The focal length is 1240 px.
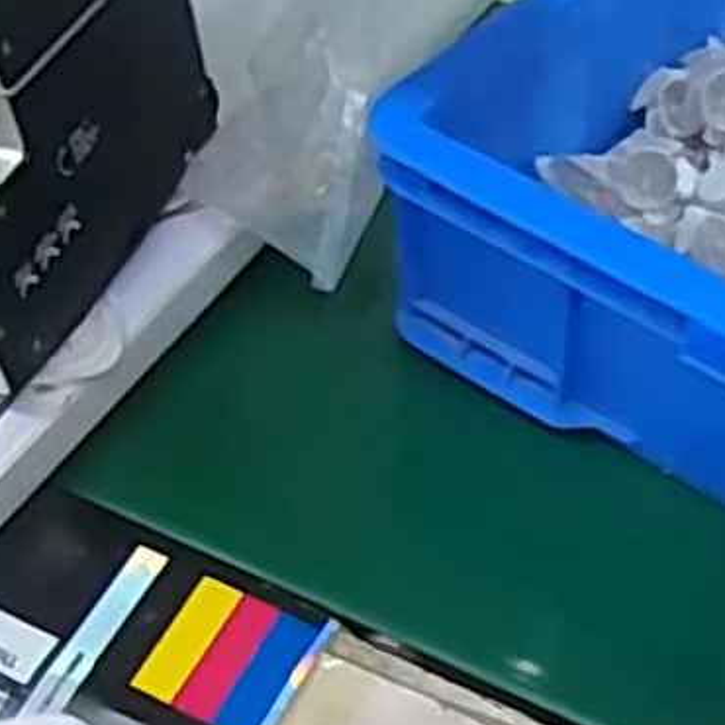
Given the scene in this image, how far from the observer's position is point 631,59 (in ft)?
1.990

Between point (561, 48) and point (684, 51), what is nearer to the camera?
point (561, 48)

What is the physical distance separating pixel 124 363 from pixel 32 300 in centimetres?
5.6

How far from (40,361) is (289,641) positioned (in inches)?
6.04

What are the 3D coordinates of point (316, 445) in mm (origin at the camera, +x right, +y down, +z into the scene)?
(-23, 41, 608)

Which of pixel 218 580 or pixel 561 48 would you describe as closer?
pixel 218 580

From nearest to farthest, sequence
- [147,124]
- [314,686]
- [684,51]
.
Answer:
[314,686] → [147,124] → [684,51]

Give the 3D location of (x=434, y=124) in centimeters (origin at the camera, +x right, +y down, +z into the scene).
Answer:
(2.8, -9.3, 50.4)

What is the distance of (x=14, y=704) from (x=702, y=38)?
0.456 m

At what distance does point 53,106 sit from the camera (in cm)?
47.5

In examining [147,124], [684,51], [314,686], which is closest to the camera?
[314,686]

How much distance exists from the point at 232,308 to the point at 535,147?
0.154 m

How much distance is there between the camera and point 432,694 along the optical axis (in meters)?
0.436

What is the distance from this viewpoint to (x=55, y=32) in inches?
18.47

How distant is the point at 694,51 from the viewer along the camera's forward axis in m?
0.639

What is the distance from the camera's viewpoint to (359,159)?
0.490 meters

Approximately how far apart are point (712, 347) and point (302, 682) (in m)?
0.185

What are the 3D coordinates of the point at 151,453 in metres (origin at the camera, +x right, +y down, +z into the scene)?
(-0.096, 0.042, 0.564)

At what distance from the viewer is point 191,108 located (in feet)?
1.876

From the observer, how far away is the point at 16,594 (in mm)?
504

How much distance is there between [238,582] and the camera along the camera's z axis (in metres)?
0.468

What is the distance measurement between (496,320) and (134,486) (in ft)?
0.585

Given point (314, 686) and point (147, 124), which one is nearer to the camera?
point (314, 686)
